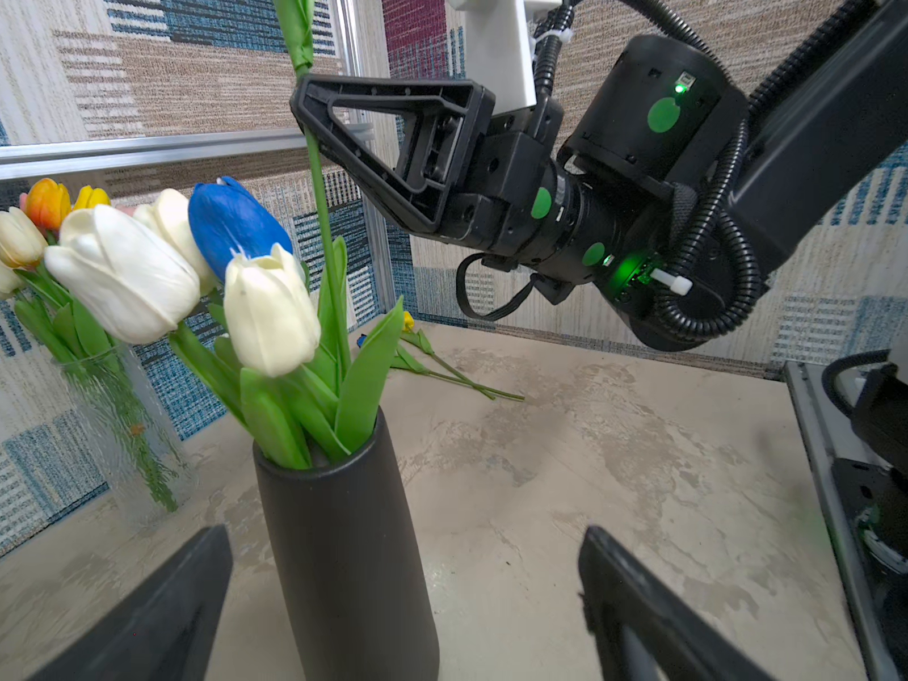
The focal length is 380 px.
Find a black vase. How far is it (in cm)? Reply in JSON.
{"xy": [344, 545], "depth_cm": 19.1}
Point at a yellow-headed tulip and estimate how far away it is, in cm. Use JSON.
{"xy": [49, 197], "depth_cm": 35.9}
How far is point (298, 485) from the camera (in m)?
0.18
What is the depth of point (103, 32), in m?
0.47
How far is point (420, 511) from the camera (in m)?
0.41
